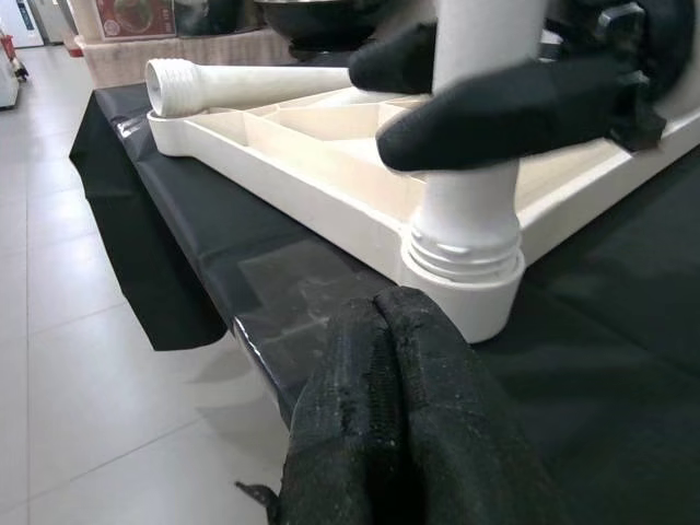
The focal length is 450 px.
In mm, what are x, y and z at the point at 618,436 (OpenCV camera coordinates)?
(92, 62, 156)

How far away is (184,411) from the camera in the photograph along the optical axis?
0.88 m

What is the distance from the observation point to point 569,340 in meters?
0.19

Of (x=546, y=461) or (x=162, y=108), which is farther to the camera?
(x=162, y=108)

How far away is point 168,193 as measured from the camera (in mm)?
334

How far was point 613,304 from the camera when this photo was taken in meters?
0.21

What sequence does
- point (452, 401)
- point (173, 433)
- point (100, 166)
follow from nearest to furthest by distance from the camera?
point (452, 401), point (100, 166), point (173, 433)

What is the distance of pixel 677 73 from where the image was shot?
129 mm

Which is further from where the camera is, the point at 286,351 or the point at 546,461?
the point at 286,351

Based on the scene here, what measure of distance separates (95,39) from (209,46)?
0.783 feet

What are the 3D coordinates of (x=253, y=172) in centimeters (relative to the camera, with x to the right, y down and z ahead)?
(-6.9, -6.1, 30.4)

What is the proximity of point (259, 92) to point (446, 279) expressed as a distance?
0.30m

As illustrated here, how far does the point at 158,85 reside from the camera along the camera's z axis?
36.4 cm

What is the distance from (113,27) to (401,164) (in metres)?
1.11

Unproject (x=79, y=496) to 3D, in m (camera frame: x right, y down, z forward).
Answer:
(-0.472, 0.402, 0.764)

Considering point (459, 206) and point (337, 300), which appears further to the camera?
point (337, 300)

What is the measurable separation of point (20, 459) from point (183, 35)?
926 millimetres

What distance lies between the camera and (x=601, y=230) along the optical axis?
267mm

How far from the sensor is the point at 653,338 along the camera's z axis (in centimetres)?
19.5

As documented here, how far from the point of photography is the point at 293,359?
194 mm

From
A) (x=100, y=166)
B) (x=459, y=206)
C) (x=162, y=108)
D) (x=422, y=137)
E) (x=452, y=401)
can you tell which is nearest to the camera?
(x=452, y=401)

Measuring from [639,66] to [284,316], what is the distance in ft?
0.55

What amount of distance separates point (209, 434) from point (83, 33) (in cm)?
88.6
